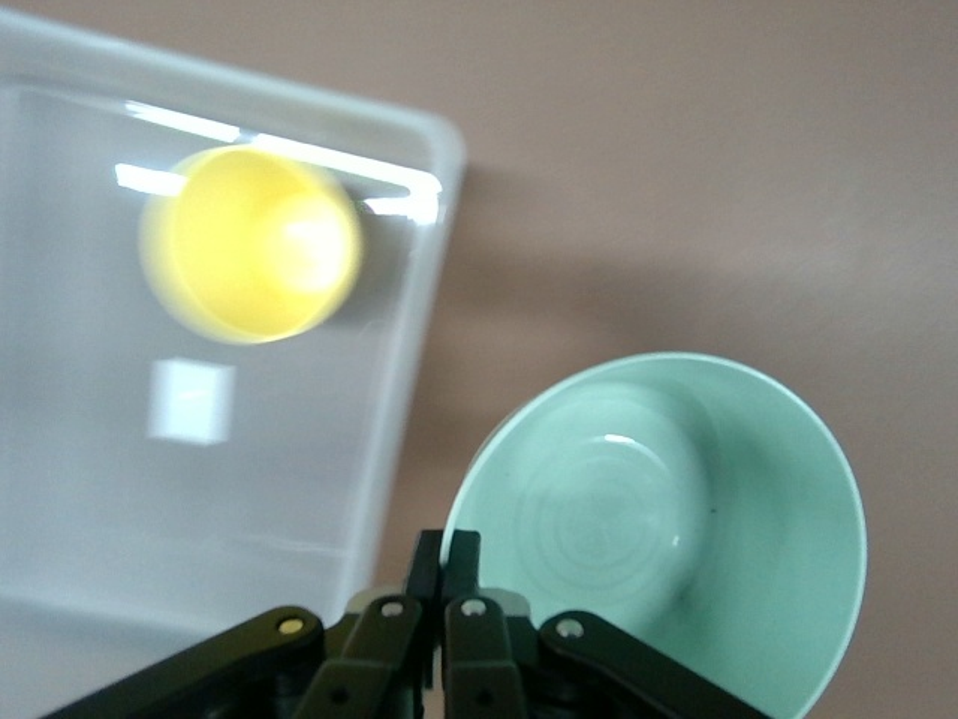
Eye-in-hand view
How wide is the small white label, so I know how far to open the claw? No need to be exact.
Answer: Around 0.05 metres.
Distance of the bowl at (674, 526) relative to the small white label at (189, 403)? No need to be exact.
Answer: Around 0.27 metres.
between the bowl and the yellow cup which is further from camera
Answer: The yellow cup.
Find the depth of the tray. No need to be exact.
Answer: Around 0.34 metres.
